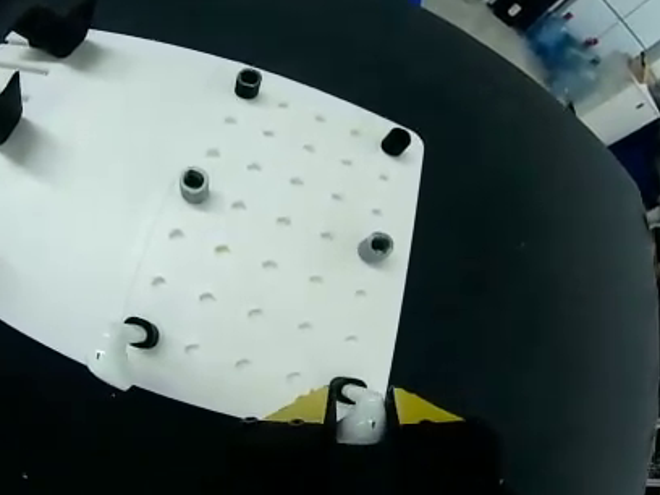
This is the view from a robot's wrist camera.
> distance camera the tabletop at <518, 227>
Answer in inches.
Close to 8 inches.
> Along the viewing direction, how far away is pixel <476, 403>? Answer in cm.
It's about 15 centimetres away.
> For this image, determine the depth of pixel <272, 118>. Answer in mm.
Around 155 millimetres.
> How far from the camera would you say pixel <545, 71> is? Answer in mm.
1986 millimetres.
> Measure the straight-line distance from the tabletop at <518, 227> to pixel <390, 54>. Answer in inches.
~6 inches
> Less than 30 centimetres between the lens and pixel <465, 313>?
Yes
